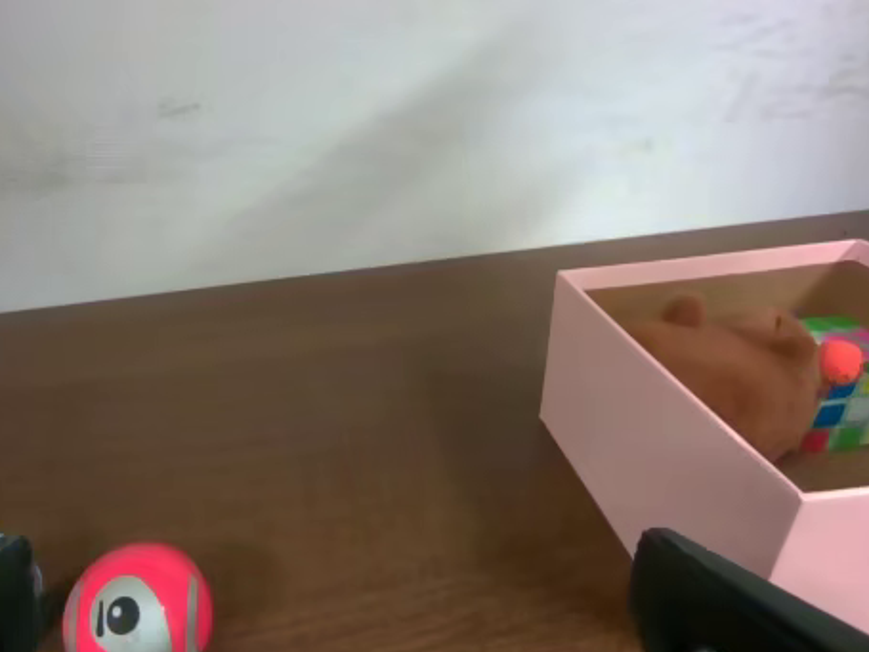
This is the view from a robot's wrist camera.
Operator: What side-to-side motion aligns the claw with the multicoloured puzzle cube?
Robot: Right 28.0 centimetres.
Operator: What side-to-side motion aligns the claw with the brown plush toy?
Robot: Right 19.2 centimetres.
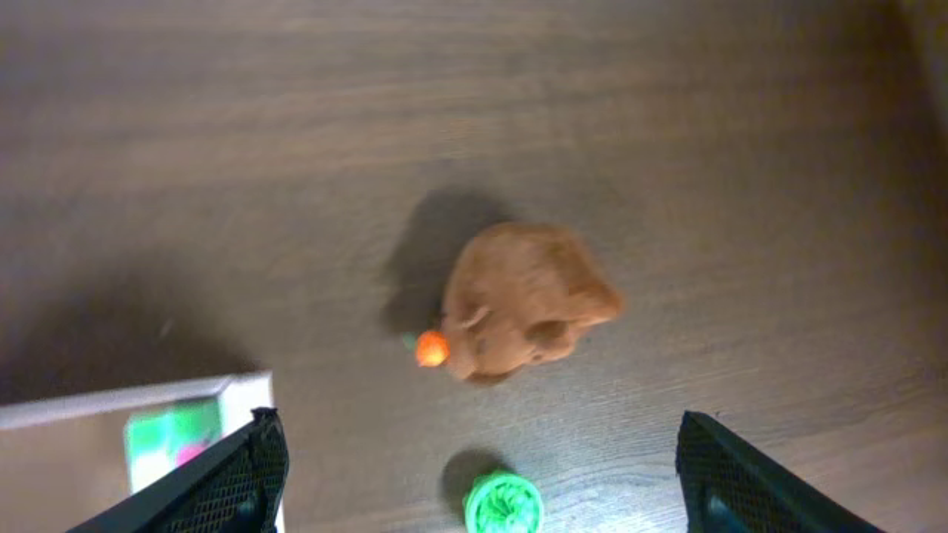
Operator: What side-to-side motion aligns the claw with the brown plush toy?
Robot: Right 3.4 centimetres.
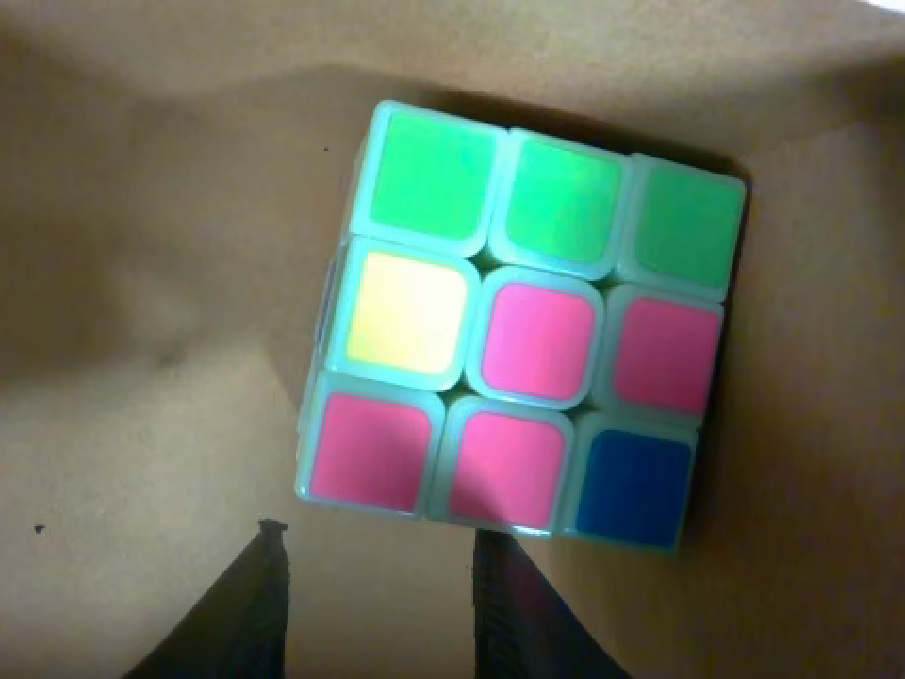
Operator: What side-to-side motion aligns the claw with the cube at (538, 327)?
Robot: Right 2.4 centimetres.
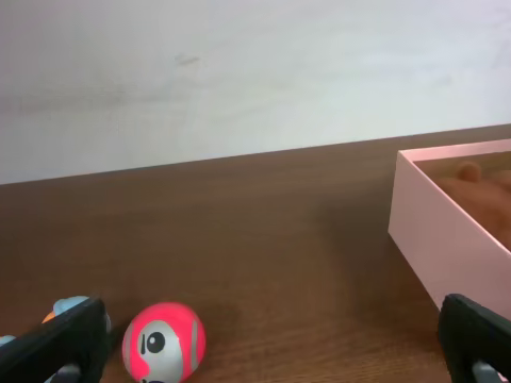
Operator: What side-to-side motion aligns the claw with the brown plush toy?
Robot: Right 19.3 centimetres.
